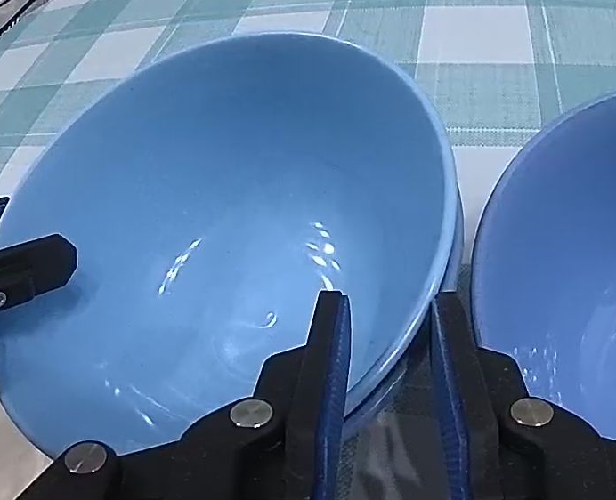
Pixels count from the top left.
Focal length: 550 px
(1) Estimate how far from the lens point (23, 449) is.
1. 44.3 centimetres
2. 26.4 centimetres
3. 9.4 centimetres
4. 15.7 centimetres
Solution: 2
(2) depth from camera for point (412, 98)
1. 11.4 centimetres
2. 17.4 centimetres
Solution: 2
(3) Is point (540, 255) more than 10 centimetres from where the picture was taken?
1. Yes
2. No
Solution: 1
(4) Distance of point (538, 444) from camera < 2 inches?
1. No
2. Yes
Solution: 1
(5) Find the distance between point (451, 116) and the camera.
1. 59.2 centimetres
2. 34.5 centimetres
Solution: 2
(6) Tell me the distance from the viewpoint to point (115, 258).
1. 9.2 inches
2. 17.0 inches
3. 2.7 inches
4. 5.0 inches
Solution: 1
